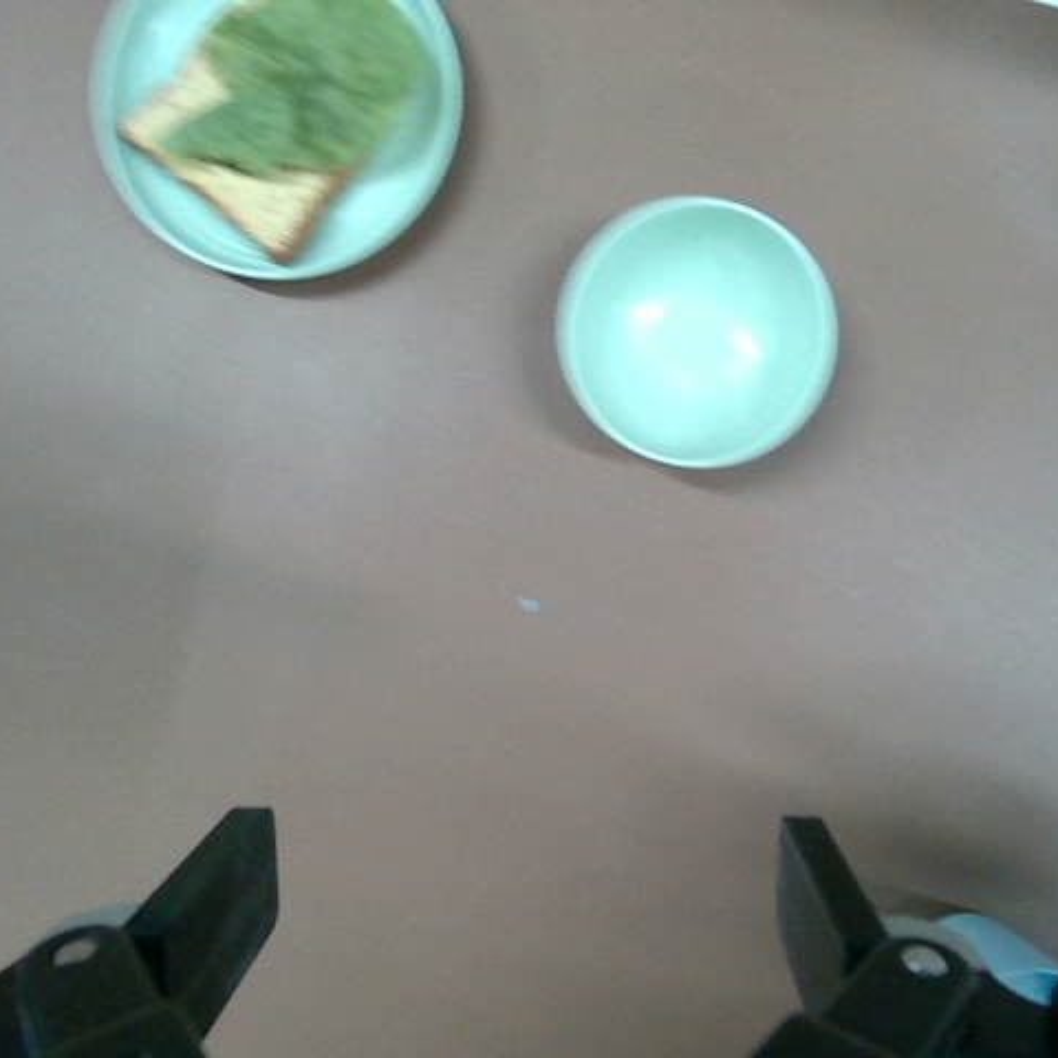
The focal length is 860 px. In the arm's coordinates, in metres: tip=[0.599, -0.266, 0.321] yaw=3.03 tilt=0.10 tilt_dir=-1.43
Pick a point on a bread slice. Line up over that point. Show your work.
Bread slice: pixel (278, 208)
Where the gripper would land: (580, 654)
Offset right in the picture ≈ -0.159 m
Offset up in the picture ≈ 0.249 m
Picture right, in the arm's axes = (cos(yaw), sin(yaw)) = (cos(3.03), sin(3.03)) = (-0.994, 0.111)
Picture up, in the arm's axes = (-sin(yaw), cos(yaw)) = (-0.111, -0.994)
Move = offset right * picture right + offset up * picture up = -0.159 * (-0.994, 0.111) + 0.249 * (-0.111, -0.994) = (0.130, -0.265) m
New position = tip + move = (0.599, -0.266) + (0.130, -0.265) = (0.729, -0.531) m
Distance to move = sqrt(0.130^2 + (-0.265)^2) = 0.295 m
Already lined up (within 0.02 m)? 0.295 >= 0.02, so no
